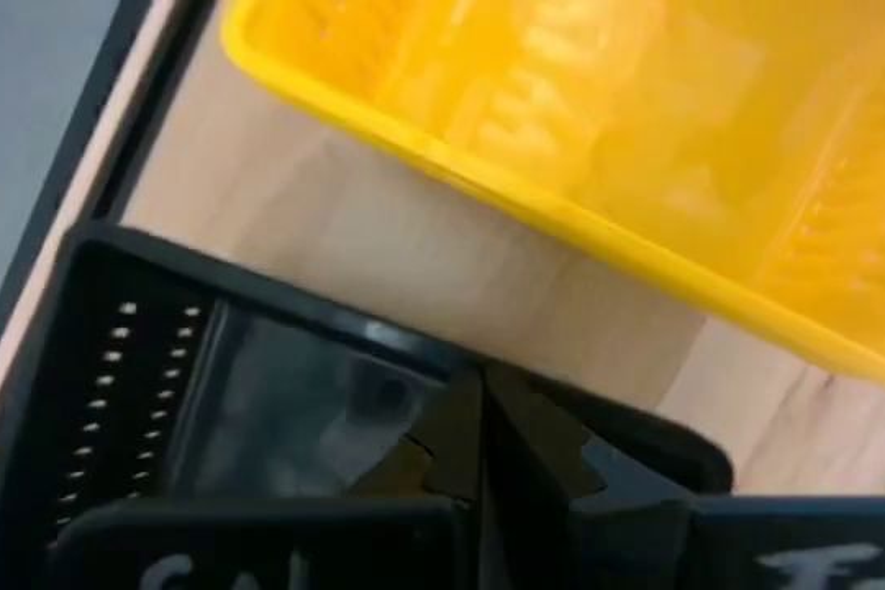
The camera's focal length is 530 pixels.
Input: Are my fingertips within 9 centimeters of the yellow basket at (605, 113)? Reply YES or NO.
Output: NO.
